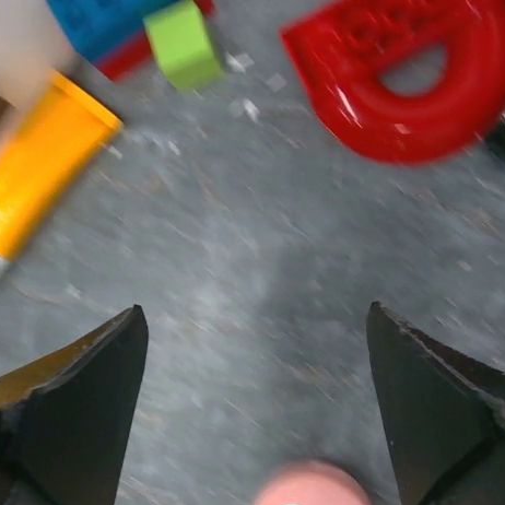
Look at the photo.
tool tip to the green cube @ (175, 26) along axis = 134 millimetres
the round pink disc @ (313, 496) left/right of gripper = right
lateral correction for the green cube @ (175, 26) = left
